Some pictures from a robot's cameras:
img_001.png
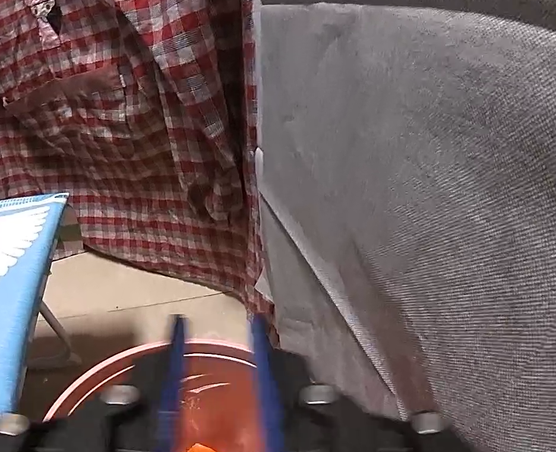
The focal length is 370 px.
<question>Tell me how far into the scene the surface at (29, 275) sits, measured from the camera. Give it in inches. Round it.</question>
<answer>11 inches.</answer>
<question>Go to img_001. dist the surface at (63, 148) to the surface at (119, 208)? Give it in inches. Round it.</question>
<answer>7 inches.</answer>
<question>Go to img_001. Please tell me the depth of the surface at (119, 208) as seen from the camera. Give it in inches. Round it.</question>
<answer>27 inches.</answer>
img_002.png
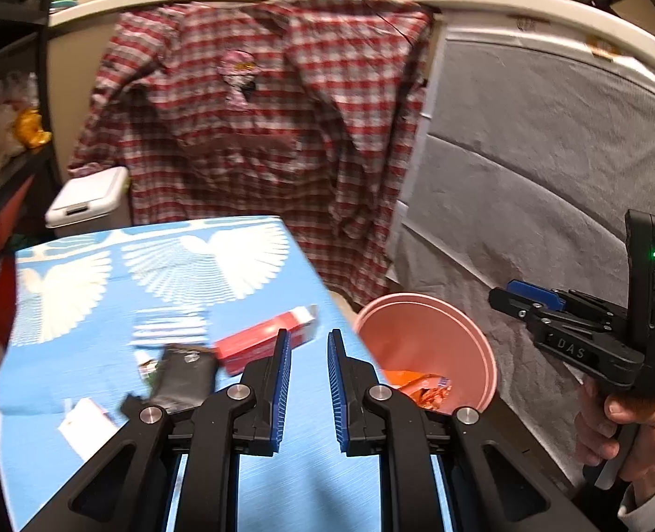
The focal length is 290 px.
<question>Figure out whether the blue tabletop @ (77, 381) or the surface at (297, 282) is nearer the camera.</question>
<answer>The blue tabletop @ (77, 381).</answer>
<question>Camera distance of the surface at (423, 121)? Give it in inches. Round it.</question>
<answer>19 inches.</answer>
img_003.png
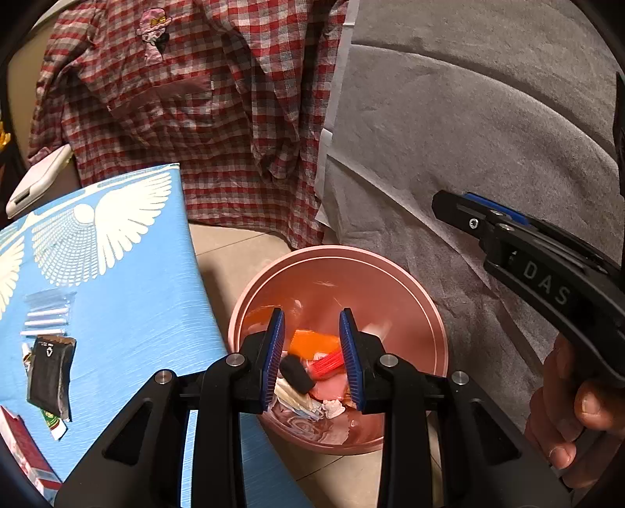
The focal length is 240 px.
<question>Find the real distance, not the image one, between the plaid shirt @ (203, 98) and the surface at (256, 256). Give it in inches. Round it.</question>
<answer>17 inches.</answer>
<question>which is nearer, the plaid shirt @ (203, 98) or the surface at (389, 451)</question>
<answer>The surface at (389, 451).</answer>
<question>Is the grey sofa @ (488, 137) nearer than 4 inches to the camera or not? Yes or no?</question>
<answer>No.</answer>
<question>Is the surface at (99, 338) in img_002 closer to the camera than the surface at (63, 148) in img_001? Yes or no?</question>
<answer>Yes.</answer>
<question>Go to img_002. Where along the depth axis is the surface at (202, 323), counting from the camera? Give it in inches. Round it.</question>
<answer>13 inches.</answer>
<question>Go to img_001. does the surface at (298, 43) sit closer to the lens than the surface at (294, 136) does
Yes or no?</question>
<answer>Yes.</answer>
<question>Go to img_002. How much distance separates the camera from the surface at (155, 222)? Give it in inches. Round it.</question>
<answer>28 inches.</answer>
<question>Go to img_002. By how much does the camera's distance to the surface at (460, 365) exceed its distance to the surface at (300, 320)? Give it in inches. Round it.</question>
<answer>7 inches.</answer>
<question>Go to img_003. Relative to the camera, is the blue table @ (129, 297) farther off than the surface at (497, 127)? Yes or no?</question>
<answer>Yes.</answer>
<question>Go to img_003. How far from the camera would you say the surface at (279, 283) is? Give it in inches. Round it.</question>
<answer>12 inches.</answer>
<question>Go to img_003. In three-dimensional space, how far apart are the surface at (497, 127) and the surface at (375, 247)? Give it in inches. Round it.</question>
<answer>10 inches.</answer>
